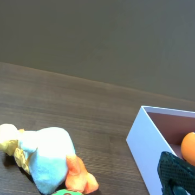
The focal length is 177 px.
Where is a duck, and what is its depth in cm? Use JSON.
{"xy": [45, 157], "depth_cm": 23.5}
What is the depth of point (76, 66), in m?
0.613
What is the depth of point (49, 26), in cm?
55.6
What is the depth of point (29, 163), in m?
0.253
